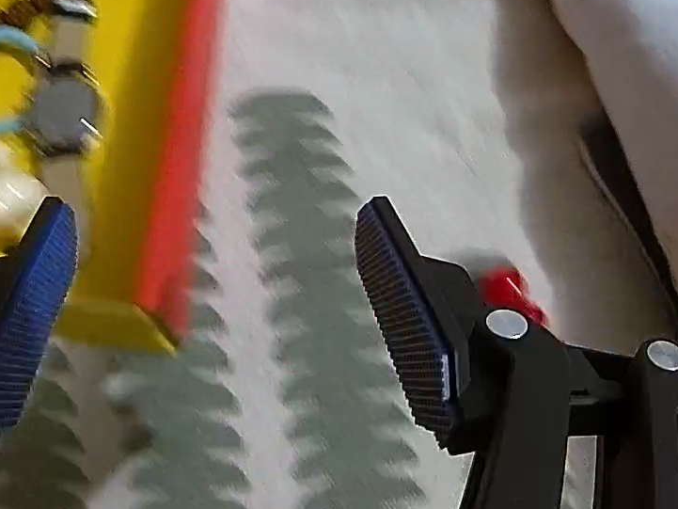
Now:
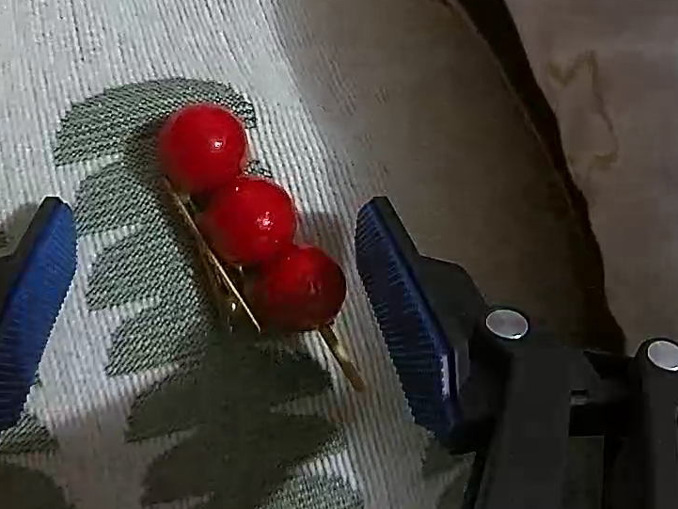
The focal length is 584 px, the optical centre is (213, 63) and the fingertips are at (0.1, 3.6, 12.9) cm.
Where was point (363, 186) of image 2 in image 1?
[573, 314]
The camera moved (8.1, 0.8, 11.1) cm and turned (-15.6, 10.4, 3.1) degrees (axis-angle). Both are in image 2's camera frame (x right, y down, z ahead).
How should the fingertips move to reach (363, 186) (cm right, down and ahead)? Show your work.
Same point in image 1: (573, 314)
Lens distortion: too large to triangulate
Estimated depth ≈ 13.6 cm
Right of the camera ≈ 3.6 cm
Down from the camera ≈ 3.0 cm
Offset = (right, down, depth) - fingertips = (3.6, 3.0, 13.6) - (0.1, 3.6, 12.9) = (3.5, -0.6, 0.7) cm
Between the fingers? maybe
